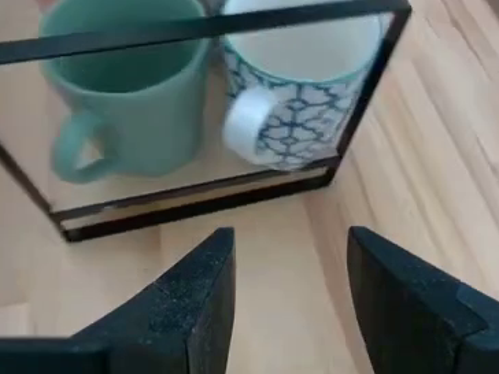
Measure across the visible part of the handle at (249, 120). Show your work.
Real span ≈ 3.6 cm
Endpoints: (243, 157), (255, 87)
Span in pixels = √((255 − 243)² + (157 − 87)²) = 71 px
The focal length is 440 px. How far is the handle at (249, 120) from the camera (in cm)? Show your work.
Depth = focal length × real span ÷ span in pixels = 440 × 3.6 ÷ 71 = 22.3 cm
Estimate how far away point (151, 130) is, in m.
0.244
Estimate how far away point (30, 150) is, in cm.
24.6
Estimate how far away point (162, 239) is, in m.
0.326
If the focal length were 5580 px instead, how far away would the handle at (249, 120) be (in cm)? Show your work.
Depth = focal length × real span ÷ span in pixels = 5580 × 3.6 ÷ 71 = 282.9 cm
